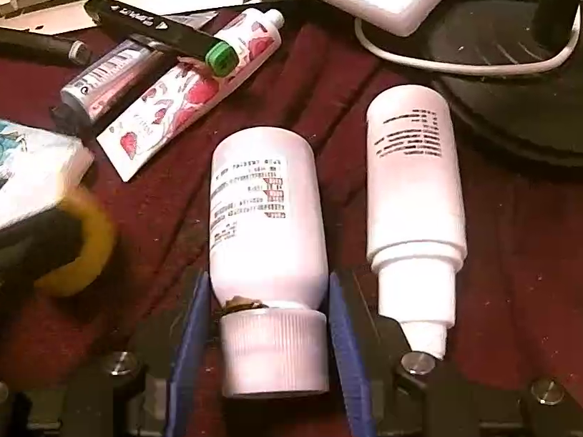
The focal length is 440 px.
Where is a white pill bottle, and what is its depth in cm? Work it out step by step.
Location: (267, 234)
Endpoints: (209, 262), (327, 262)
Apparent span = 327 - 209 = 118 px
Real span ≈ 3.1 cm
Distance from the camera = focal length × real span / apparent span = 440 × 3.1 / 118 = 11.6 cm
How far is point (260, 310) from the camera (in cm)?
10.3
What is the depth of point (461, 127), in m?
0.157
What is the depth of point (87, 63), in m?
0.243
